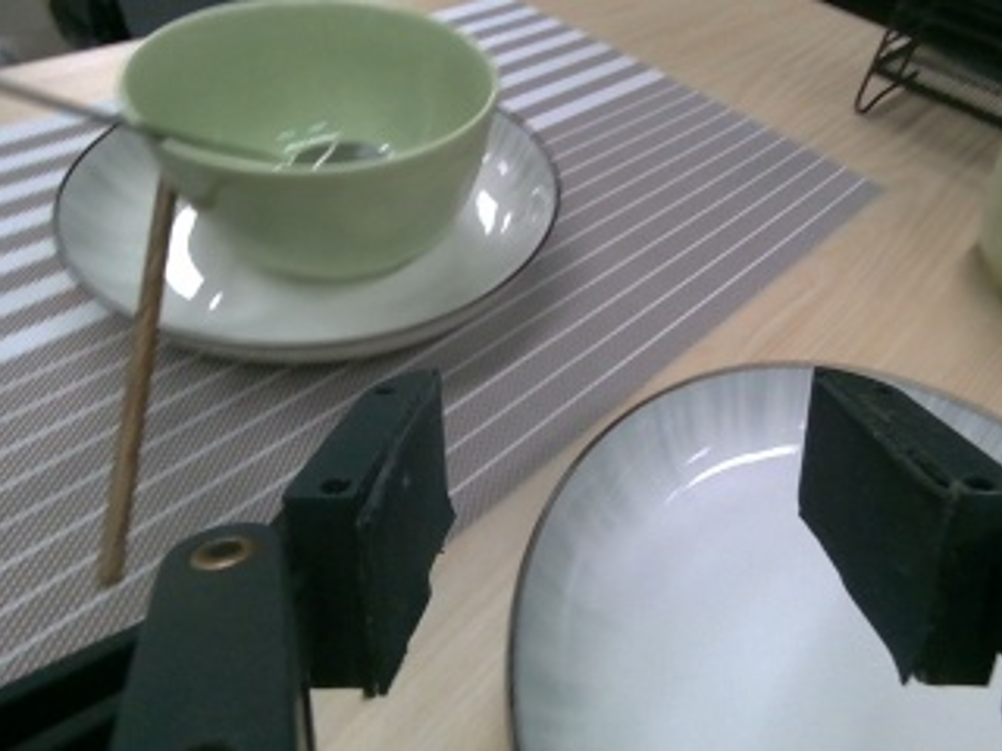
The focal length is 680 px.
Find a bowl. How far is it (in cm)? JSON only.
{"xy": [280, 76], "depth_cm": 27.0}
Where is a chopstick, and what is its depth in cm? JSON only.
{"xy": [123, 477], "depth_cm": 16.3}
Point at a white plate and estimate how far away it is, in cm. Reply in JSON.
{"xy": [245, 314], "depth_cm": 25.0}
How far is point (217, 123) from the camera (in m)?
0.254
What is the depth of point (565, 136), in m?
0.359
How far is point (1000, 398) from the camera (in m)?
0.265
